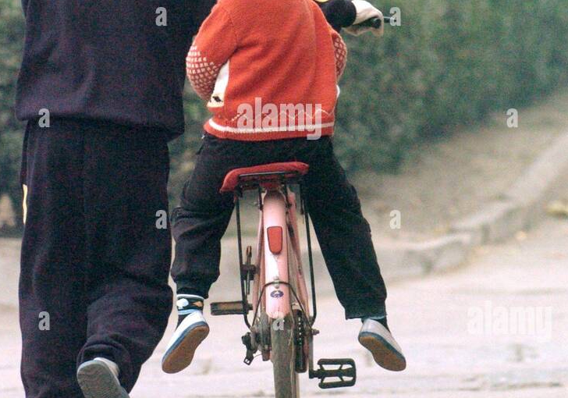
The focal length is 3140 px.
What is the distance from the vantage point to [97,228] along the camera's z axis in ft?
31.3

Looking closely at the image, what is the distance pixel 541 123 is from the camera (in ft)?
84.1

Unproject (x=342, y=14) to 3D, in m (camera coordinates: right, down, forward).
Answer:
(0.19, -0.59, 9.99)

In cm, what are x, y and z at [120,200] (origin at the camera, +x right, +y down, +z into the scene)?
(-50, 0, 951)

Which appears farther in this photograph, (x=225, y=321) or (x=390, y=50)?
(x=390, y=50)

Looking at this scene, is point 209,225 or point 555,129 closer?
point 209,225

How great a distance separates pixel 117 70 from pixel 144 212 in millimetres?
494

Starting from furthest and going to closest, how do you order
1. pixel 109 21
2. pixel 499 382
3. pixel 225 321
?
pixel 225 321 → pixel 499 382 → pixel 109 21

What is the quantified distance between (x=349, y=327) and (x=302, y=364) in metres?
6.01

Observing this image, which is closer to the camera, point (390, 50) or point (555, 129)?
point (390, 50)

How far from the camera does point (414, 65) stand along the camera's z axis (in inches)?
798

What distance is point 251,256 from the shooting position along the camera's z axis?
9.96 metres

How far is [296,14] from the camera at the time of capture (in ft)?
31.0

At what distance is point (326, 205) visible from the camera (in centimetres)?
977

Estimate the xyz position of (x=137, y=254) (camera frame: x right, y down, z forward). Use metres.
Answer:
(-0.45, 0.17, 9.64)

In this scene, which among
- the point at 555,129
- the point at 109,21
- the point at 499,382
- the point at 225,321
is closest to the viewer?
the point at 109,21

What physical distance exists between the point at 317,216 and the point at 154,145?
1.88ft

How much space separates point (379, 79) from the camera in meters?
19.1

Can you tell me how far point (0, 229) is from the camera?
1727 centimetres

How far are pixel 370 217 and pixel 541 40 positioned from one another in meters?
8.51

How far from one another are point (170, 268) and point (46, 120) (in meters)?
0.66

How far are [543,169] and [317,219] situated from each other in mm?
12491

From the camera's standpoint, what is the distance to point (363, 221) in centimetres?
989
